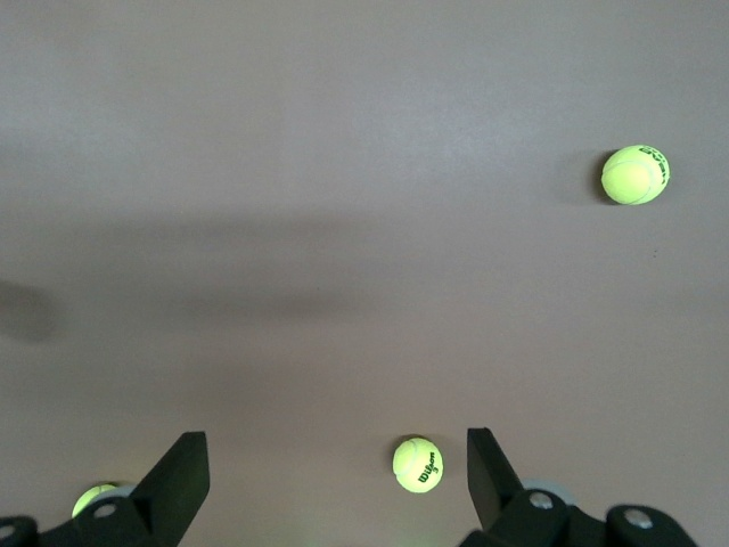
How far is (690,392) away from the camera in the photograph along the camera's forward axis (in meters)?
0.597

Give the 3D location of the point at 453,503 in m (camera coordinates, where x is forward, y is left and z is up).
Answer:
(0.651, -0.129, -0.339)

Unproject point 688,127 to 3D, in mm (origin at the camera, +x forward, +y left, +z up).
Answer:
(515, -379, 175)

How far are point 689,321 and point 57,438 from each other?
0.897 m

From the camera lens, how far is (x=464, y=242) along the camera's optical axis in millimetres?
556

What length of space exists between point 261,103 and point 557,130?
35.3 cm

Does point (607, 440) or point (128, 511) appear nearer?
point (128, 511)

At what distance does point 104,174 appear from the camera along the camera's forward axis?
54.6 cm

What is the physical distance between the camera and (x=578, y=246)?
1.815 feet

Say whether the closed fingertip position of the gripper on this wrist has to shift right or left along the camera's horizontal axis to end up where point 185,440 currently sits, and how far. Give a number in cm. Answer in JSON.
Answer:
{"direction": "left", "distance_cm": 5.0}

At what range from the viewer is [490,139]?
52.4 cm

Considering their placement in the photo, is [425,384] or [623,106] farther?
[425,384]

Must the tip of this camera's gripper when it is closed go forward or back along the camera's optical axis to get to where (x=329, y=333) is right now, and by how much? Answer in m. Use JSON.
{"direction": "forward", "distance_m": 0.426}

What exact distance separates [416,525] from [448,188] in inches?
19.74

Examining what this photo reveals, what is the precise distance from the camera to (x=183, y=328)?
1.947ft

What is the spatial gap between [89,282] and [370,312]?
37.6 centimetres

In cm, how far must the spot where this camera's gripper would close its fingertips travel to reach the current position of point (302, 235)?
41.6

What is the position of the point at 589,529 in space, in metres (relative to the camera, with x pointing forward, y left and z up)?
(0.101, -0.051, -0.059)

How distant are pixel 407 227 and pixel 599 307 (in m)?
0.273

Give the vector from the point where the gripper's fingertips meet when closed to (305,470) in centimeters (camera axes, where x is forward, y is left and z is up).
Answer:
(47.9, 7.9, -22.5)

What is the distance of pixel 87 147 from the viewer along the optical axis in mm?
538

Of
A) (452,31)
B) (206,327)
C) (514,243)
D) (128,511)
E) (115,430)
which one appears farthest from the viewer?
(115,430)

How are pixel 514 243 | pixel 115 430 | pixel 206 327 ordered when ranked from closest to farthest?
1. pixel 514 243
2. pixel 206 327
3. pixel 115 430

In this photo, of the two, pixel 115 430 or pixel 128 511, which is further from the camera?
pixel 115 430

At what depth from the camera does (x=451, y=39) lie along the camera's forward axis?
499mm

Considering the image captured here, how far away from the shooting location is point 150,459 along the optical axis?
2.113 feet

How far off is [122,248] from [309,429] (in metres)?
0.350
